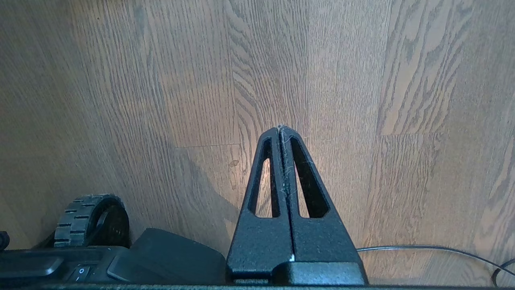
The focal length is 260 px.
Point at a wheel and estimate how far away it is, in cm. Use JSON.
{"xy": [93, 220], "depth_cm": 44.1}
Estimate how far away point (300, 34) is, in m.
0.401
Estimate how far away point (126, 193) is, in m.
0.529
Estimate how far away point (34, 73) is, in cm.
43.3
